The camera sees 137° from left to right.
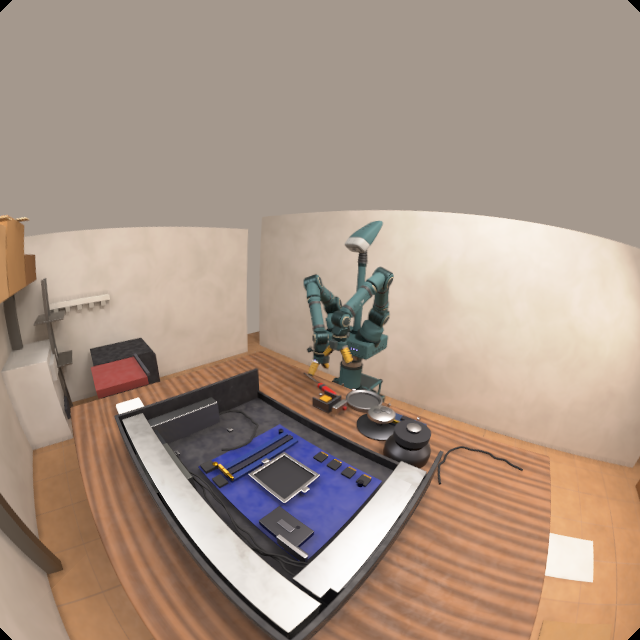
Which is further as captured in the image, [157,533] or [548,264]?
[548,264]

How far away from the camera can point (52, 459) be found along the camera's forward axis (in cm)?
111.4

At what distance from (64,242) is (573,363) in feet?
15.09

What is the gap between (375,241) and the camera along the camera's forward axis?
253.1cm

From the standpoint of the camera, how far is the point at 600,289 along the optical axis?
1.26 m

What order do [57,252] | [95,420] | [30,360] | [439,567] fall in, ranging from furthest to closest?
[57,252]
[30,360]
[95,420]
[439,567]

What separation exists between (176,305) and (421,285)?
2598mm

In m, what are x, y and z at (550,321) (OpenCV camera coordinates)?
(1.870, 0.012, 1.605)

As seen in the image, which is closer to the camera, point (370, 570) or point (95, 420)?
point (370, 570)

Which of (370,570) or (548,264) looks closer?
(370,570)

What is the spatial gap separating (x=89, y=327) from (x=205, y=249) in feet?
5.23

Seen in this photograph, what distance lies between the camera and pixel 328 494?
27.52 inches

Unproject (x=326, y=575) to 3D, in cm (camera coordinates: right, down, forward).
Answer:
(1.3, 50.0, 35.4)

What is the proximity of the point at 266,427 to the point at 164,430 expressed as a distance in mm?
421

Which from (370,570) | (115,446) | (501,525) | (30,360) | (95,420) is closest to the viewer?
(370,570)

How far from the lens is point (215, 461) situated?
78.6cm

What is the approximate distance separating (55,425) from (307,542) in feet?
7.46

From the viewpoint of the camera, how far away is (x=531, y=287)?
167.9 centimetres

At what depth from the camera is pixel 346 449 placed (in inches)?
37.06

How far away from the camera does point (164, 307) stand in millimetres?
2624

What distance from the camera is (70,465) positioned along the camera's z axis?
3.789 feet

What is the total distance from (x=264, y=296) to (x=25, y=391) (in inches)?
124.14

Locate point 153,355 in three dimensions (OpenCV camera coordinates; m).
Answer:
(-1.530, 0.326, 2.117)
